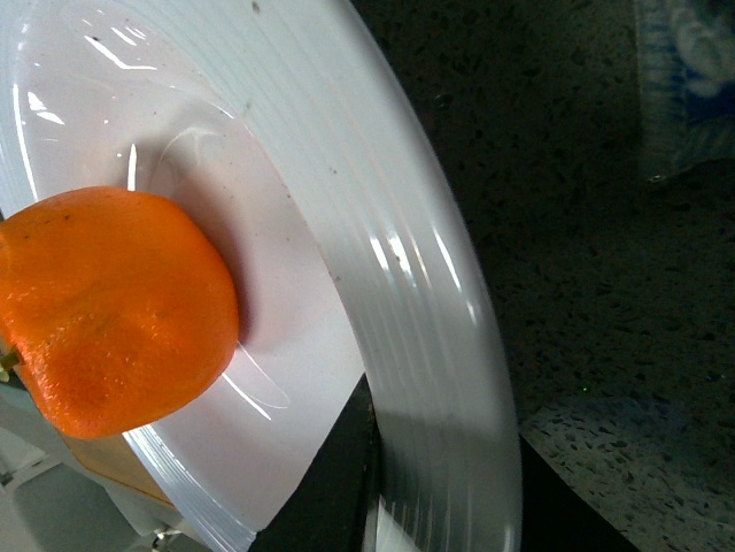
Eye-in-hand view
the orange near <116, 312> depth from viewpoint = 11.4 cm
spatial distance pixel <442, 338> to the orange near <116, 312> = 9.0 cm
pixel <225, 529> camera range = 17.9 cm
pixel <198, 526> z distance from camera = 18.8 cm
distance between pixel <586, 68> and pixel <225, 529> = 19.3 cm
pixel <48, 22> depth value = 11.8 cm
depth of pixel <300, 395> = 14.9 cm
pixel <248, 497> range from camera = 17.2 cm
